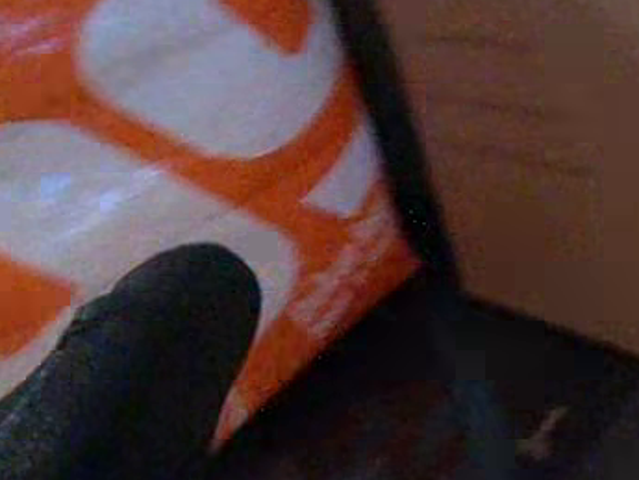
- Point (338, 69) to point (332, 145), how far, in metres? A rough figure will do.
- ~0.04 m.
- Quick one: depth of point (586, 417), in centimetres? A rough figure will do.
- ~41 cm.
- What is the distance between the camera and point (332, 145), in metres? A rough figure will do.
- ~0.45 m.
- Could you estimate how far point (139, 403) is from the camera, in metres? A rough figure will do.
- ~0.07 m.
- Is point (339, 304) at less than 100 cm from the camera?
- Yes.
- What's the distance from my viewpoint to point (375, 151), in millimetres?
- ~485 mm.
